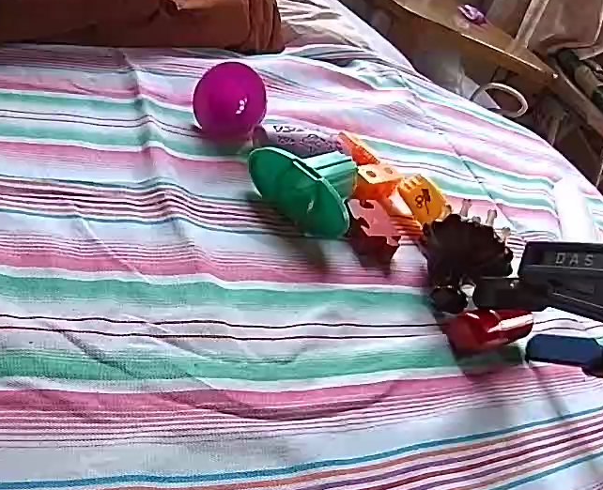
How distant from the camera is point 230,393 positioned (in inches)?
9.28

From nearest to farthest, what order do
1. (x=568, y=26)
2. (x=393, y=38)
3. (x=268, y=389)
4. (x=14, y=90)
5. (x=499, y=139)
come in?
1. (x=268, y=389)
2. (x=14, y=90)
3. (x=499, y=139)
4. (x=393, y=38)
5. (x=568, y=26)

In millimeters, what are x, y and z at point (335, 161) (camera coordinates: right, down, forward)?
(23, -55, 378)

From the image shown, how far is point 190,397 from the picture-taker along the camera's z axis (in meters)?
0.23

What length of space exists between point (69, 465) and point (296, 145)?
0.27 metres

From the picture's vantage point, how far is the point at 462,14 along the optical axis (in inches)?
50.54

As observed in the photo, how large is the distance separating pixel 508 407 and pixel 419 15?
0.88 m

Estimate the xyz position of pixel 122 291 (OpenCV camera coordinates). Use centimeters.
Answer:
(-8.2, 2.1, 25.7)

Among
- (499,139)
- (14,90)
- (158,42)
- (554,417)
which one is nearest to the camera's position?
(554,417)

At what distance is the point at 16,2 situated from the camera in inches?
15.12

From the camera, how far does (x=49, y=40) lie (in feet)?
1.38

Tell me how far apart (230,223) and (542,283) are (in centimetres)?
17.5

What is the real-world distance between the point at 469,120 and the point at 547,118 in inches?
51.98

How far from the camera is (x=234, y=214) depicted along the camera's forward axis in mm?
342

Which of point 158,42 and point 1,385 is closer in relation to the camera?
point 1,385

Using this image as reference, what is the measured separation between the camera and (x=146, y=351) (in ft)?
0.77

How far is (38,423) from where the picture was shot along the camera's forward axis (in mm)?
186

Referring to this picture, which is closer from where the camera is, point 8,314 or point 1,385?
point 1,385

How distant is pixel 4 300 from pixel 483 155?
1.737ft

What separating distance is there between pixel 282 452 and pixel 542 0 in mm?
1744

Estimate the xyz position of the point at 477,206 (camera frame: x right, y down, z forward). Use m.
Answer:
(0.160, -0.039, 0.510)

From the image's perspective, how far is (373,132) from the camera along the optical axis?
52.8 centimetres
